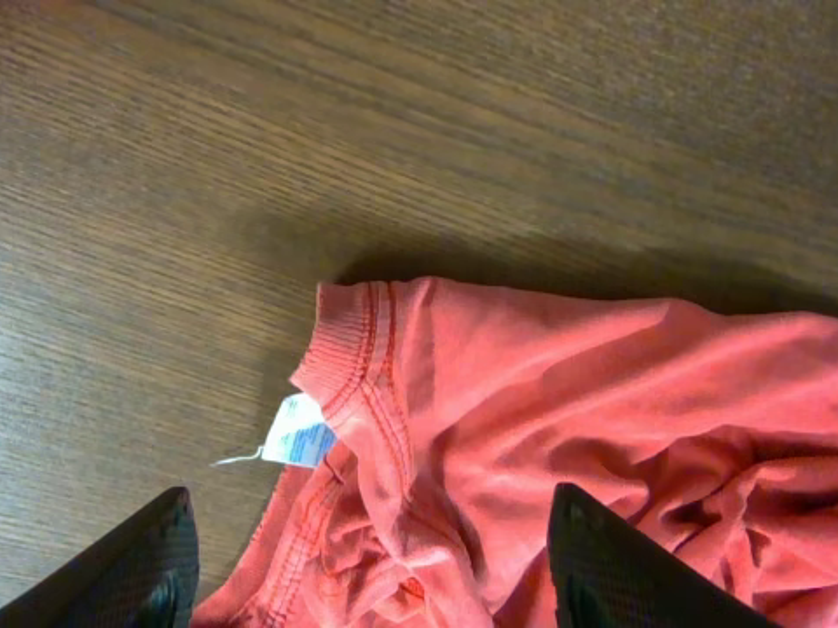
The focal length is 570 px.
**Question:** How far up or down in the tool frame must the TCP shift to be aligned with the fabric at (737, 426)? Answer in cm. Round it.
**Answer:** down: 5 cm

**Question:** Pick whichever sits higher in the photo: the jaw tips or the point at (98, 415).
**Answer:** the point at (98, 415)

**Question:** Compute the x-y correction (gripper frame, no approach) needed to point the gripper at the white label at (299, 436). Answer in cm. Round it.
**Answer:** left: 3 cm and down: 5 cm

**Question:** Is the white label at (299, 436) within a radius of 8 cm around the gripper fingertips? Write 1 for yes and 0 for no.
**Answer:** 0

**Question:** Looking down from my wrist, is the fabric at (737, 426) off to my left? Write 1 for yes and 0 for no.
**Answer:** 0

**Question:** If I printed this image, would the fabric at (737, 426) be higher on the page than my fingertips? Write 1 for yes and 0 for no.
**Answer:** 1

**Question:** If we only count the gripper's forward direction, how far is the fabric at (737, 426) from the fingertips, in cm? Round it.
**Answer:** ~9 cm

